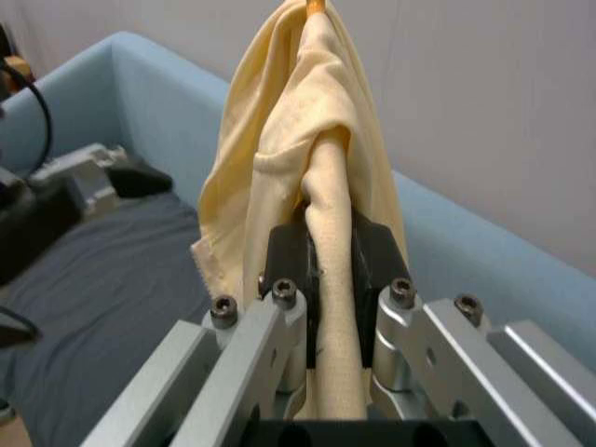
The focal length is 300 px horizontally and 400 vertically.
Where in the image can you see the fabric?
(331, 234)

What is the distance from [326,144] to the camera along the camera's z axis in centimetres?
13.1

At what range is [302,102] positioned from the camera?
0.455ft

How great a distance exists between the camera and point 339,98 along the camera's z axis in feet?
0.44

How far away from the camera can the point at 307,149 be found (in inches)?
5.15

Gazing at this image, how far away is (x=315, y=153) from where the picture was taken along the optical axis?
13.1 centimetres

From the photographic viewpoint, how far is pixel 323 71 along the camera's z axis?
0.459 feet

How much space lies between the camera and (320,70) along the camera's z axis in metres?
0.14
